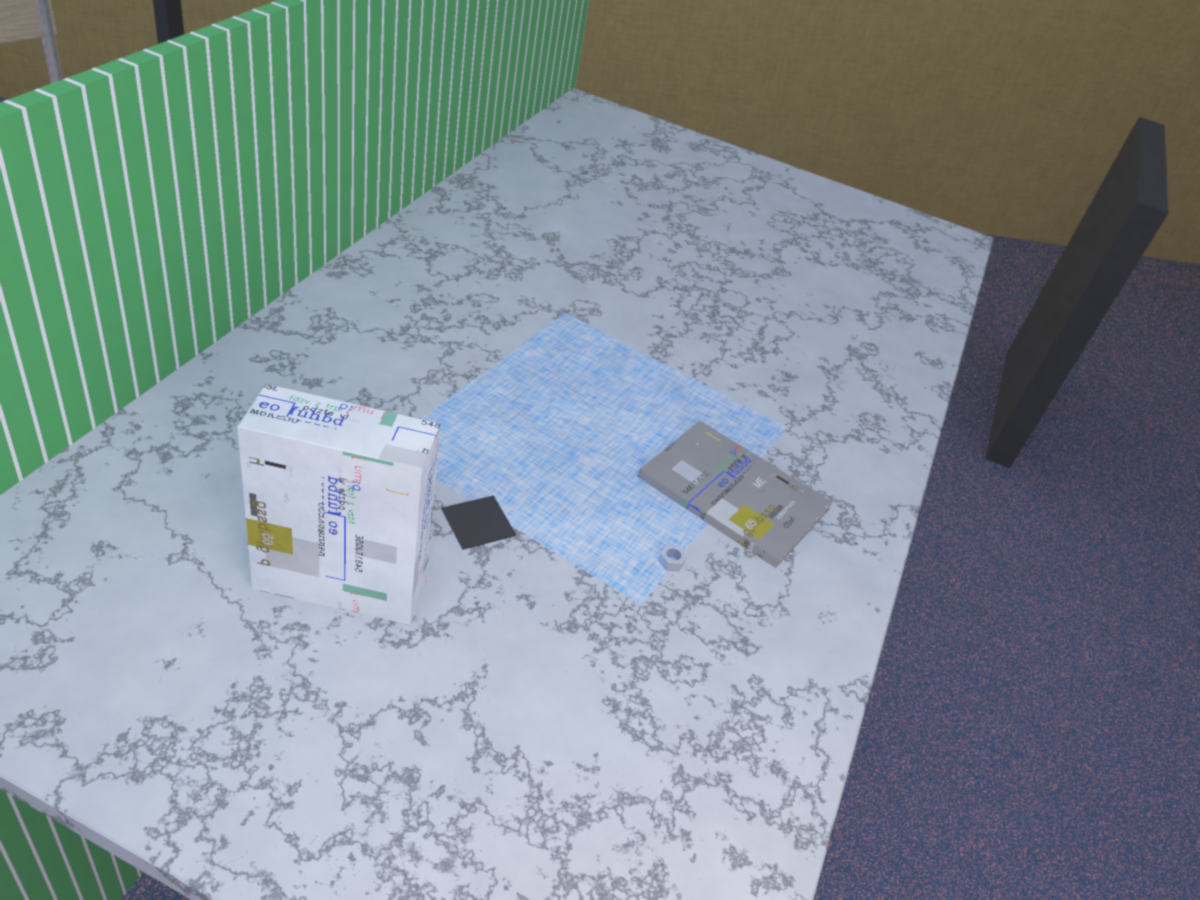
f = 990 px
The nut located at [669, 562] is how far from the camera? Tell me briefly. Roughly 107.0 cm.
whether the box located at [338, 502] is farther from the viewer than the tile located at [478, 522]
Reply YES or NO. NO.
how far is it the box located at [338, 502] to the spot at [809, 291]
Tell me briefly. Best guess: 94.4 cm.
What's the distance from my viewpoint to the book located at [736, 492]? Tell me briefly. Estimated at 117.3 cm.
